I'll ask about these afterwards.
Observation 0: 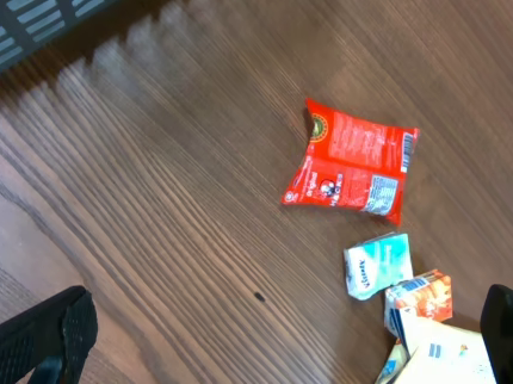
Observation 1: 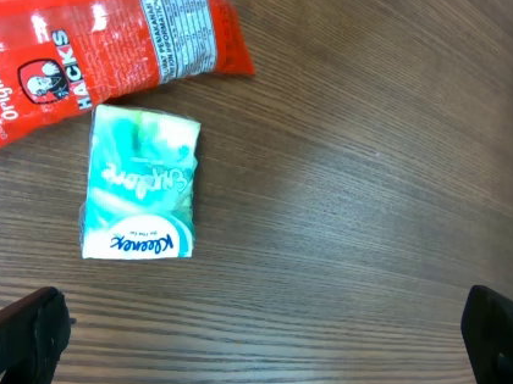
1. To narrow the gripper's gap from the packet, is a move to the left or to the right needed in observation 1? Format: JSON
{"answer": "left"}
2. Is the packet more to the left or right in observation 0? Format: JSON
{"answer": "right"}
